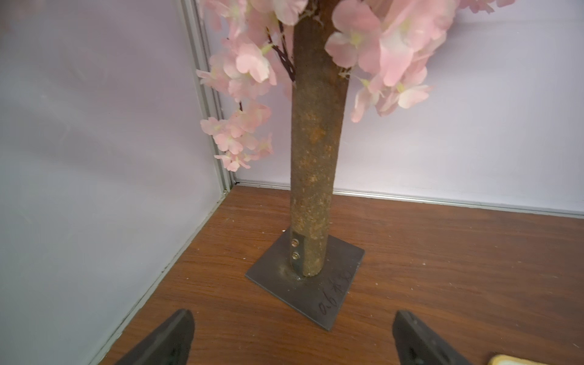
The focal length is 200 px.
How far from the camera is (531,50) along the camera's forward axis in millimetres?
306

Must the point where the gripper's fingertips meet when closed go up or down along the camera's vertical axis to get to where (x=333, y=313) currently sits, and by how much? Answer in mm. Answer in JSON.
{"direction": "down", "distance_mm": 90}

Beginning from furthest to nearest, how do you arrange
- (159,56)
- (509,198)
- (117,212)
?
(509,198)
(159,56)
(117,212)

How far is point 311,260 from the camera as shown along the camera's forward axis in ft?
0.90

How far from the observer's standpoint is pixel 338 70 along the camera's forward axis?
14.9cm

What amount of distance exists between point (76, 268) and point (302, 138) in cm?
28.9

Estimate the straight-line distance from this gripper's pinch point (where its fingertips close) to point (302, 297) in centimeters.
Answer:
19.4

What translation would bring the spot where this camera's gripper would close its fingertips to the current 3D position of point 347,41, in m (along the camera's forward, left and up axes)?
(0.019, -0.031, 0.129)

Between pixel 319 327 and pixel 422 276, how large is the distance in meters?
0.17

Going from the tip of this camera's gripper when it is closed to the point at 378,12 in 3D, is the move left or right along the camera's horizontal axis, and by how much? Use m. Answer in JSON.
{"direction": "right", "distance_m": 0.044}

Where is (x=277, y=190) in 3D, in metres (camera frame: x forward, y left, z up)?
(0.487, 0.033, 0.004)

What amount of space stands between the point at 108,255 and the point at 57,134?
0.471ft

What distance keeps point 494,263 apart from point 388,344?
0.736 feet

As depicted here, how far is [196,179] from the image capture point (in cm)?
41.1

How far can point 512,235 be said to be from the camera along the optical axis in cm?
35.4

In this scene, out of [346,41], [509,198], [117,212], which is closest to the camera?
[346,41]

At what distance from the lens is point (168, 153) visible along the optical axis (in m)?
0.34

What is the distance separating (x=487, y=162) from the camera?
400 mm

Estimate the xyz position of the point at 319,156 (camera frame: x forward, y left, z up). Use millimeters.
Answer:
(190, -26, 31)

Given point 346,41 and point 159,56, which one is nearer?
point 346,41

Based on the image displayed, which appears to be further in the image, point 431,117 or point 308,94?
point 431,117

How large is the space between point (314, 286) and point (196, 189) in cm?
28.8

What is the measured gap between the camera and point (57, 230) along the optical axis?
0.701ft

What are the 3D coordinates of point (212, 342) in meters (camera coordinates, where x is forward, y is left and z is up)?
(0.237, 0.092, -0.162)

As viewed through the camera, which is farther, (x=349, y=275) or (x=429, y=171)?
(x=429, y=171)

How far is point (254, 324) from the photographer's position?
251 millimetres

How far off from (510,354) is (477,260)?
0.421 feet
